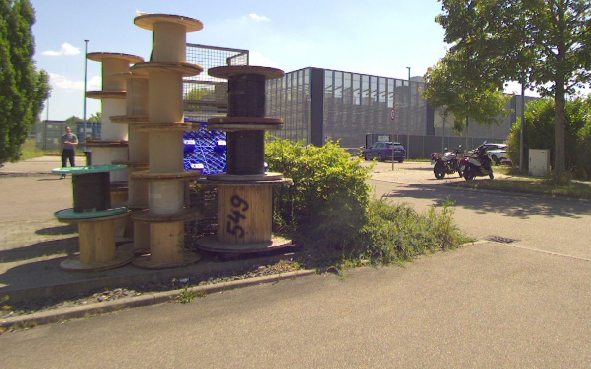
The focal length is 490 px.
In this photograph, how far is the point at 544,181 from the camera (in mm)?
15362

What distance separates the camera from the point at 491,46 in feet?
47.1

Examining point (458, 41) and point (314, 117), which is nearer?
point (458, 41)

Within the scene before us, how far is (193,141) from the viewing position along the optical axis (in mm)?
7131

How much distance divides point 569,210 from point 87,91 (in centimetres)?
981

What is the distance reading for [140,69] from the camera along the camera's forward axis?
591 cm

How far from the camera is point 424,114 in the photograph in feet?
191

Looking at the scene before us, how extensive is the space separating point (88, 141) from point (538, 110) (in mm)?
18379

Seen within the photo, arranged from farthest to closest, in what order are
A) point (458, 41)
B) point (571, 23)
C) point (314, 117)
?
point (314, 117) > point (458, 41) > point (571, 23)

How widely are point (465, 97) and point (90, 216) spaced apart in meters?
26.0

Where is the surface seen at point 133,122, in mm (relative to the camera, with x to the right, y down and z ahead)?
(-2101, -784, 6527)

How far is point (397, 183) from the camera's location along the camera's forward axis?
54.2 feet

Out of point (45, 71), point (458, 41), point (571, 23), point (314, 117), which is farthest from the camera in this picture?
point (314, 117)

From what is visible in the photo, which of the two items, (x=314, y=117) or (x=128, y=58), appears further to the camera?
(x=314, y=117)

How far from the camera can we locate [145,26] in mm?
6066

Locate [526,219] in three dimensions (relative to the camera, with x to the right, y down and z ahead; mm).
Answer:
(4562, 664, 9351)

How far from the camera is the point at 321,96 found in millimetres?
50901

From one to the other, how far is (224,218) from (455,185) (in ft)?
35.6

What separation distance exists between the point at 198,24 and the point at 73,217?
8.50 ft

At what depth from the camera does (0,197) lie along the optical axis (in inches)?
482

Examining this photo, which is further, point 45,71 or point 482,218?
point 45,71

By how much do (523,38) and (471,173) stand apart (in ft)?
16.6

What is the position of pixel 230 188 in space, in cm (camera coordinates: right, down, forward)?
(-80, 4, 626)
